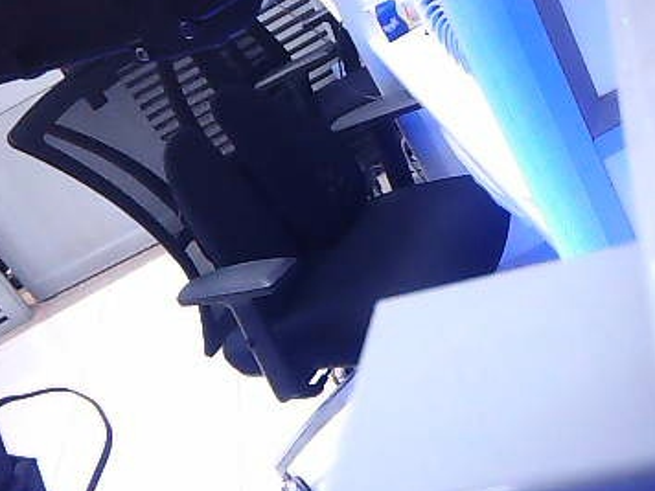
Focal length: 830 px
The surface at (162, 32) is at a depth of thirty-one centimetres.
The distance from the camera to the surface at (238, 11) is thirty centimetres.
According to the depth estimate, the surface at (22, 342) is three hundred fifty-three centimetres from the camera.
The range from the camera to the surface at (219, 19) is thirty centimetres.
